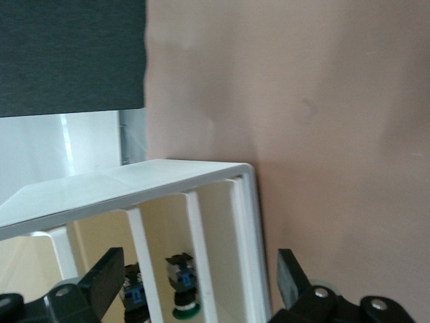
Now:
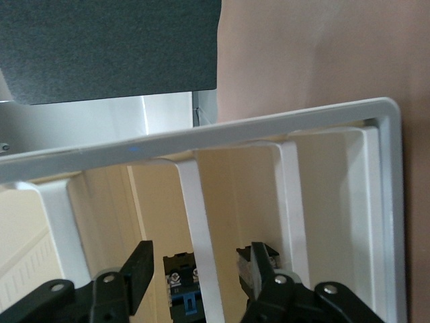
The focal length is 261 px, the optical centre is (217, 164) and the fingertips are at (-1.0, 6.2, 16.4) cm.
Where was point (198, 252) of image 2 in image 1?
[141, 262]
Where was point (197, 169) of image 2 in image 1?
[139, 213]
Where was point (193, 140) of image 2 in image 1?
[136, 199]
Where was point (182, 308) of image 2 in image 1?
[131, 299]
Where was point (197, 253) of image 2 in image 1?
[140, 263]
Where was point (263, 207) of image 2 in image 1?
[181, 229]
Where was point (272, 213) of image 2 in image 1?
[186, 233]
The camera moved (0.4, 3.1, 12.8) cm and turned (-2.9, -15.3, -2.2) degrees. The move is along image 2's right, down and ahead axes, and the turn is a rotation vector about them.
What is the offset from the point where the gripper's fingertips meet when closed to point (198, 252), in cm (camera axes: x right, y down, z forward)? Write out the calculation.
Match in image 1: (141, 262)
Lens distortion: small
With the camera's turn undone = (141, 262) rotated by (2.9, 15.3, 2.2) degrees = (210, 242)
Shift in x = 210 - 198 = 12 px
Pixels from centre = 210 - 217 = -7 px
Depth = (focal length × move right - pixels from centre × move ahead) / shift = (261 × 0.4 - (-7) × 12.8) / 12 = (104.4 - (-89.6)) / 12 = 194 / 12 = 16.2 cm
Right of the camera = (x - centre x) × depth / focal length = (198 - 217) × 16.2 / 261 = -1.2 cm
Down from the camera = (y - centre y) × depth / focal length = (252 - 164) × 16.2 / 261 = 5.5 cm
From the fingertips = (right, down, depth) - fingertips = (-1.2, 5.5, 16.2) - (-1.0, 6.2, 16.4) = (-0.2, -0.7, -0.2) cm
Would the fingertips close on that exact spot? yes
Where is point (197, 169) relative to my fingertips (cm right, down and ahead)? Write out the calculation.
Match in image 1: (139, 213)
Lens distortion: small
With the camera's turn undone = (139, 213) rotated by (2.9, 15.3, 2.2) degrees = (210, 196)
Shift in y = 196 - 169 = 27 px
Pixels from centre = 196 - 164 = 32 px
Depth = (focal length × move down - pixels from centre × move ahead) / shift = (261 × 3.1 - 32 × 12.8) / 27 = (809.1 - 409.6) / 27 = 399.5 / 27 = 14.8 cm
Right of the camera = (x - centre x) × depth / focal length = (197 - 217) × 14.8 / 261 = -1.1 cm
Down from the camera = (y - centre y) × depth / focal length = (169 - 164) × 14.8 / 261 = 0.3 cm
From the fingertips = (right, down, depth) - fingertips = (-1.1, 0.3, 14.8) - (-1.0, 6.2, 16.4) = (-0.1, -5.9, -1.6) cm
Would the fingertips close on that exact spot? no
